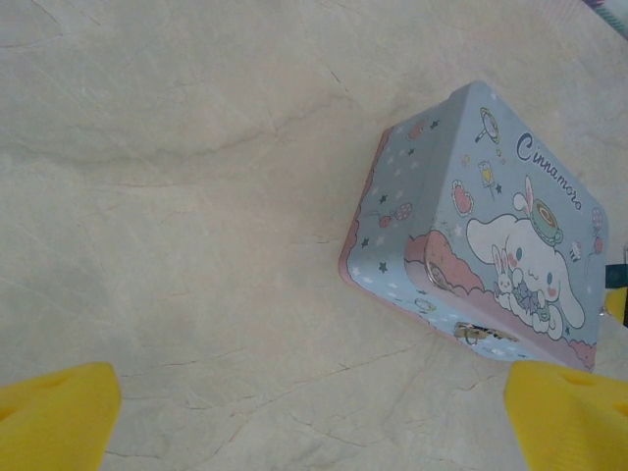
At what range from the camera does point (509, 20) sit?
397 mm

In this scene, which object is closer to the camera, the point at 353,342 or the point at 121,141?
the point at 121,141

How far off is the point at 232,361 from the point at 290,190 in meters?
0.10

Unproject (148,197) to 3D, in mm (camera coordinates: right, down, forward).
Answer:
(-80, -19, 191)

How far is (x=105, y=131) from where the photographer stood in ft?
0.60

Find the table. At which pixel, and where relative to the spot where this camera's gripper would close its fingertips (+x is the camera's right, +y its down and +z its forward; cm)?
[177,196], offset (-6.9, -5.6, 10.6)

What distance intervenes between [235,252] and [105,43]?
0.403 ft

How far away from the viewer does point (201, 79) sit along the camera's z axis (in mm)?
213

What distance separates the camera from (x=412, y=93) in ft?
1.00

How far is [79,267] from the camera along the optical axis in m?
0.17

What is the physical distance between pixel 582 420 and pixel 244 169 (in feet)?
0.62

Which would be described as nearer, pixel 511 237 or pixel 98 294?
pixel 98 294

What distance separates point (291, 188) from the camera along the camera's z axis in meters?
0.23

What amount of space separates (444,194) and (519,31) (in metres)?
0.33

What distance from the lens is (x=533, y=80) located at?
408mm

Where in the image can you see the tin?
[491, 196]

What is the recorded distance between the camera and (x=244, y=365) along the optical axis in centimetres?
20.7

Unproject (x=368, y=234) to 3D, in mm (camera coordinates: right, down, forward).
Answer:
(36, -2, 233)

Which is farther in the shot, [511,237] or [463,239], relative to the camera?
[511,237]

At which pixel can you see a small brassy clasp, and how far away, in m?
(478,335), 0.236 m
